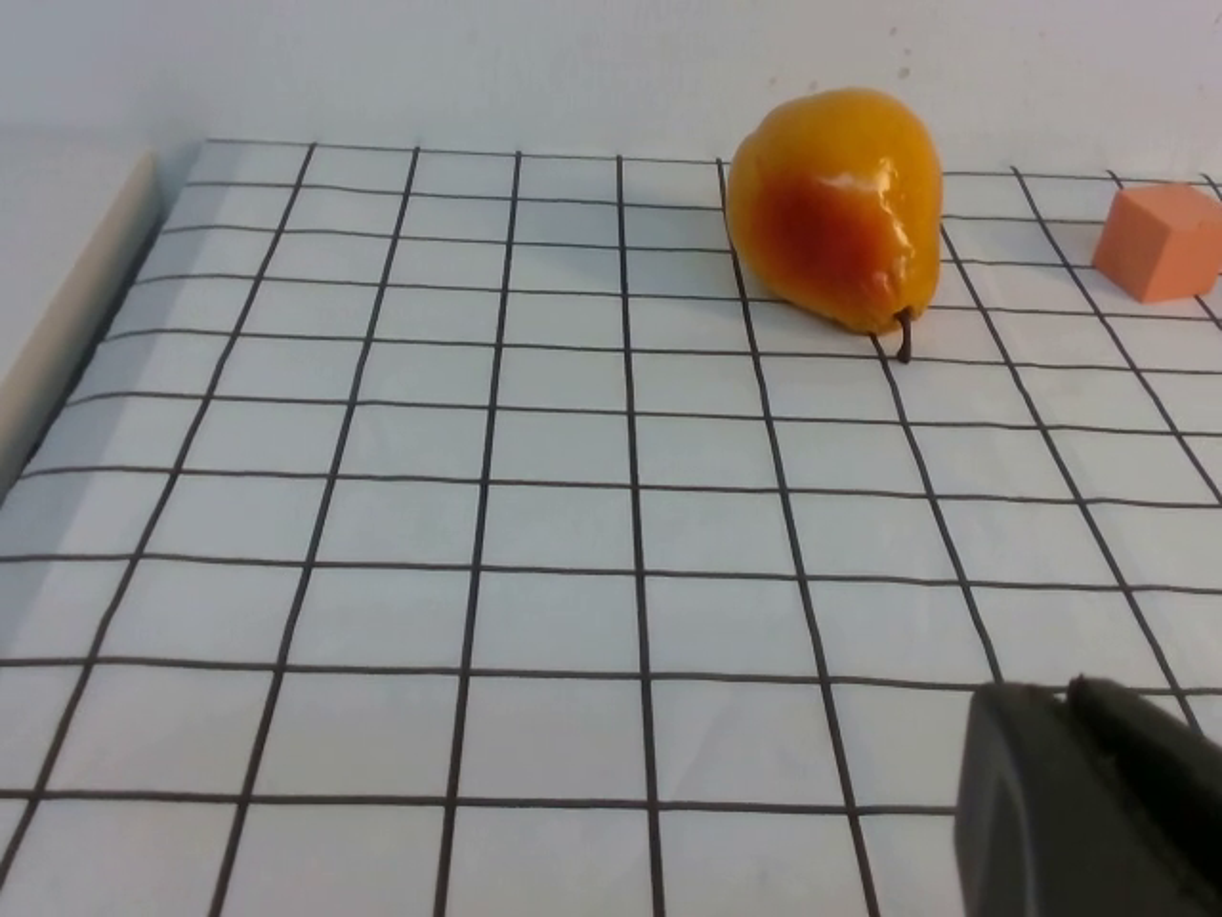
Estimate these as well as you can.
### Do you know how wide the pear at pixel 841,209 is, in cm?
That'd be about 8.6 centimeters.

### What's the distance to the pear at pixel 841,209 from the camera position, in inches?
It's roughly 16.8 inches from the lens.

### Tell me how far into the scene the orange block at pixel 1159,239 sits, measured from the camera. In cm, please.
Maybe 48.2 centimeters.

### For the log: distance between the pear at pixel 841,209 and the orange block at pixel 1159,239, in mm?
152 millimeters or so.

